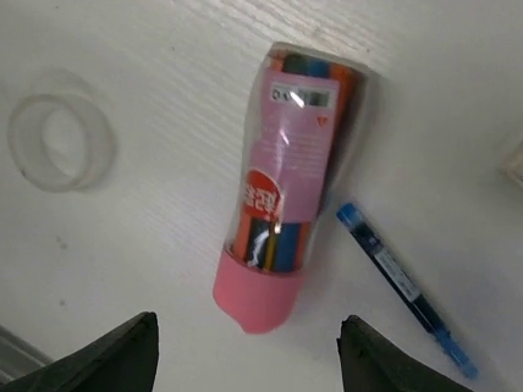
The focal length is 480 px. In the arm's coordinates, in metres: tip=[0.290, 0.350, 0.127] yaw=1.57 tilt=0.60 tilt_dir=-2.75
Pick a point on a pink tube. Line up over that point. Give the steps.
Pink tube: pixel (286, 182)
Spot straight below the gripper: (297, 256)
Gap right in the picture: about -0.003 m
Gap up in the picture: about 0.034 m
Picture right, in the arm's axes = (cos(yaw), sin(yaw)) = (cos(1.57), sin(1.57)) = (0.001, 1.000)
Picture up, in the arm's axes = (-sin(yaw), cos(yaw)) = (-1.000, 0.001)
Move = gap right * picture right + gap up * picture up = -0.003 * (0.001, 1.000) + 0.034 * (-1.000, 0.001) = (-0.034, -0.003) m
Target = tip + move = (0.290, 0.350) + (-0.034, -0.003) = (0.256, 0.347) m
Length of the move = sqrt((-0.034)^2 + (-0.003)^2) = 0.034 m
Lined up before moving (within 0.02 m)? 0.034 >= 0.02, so no
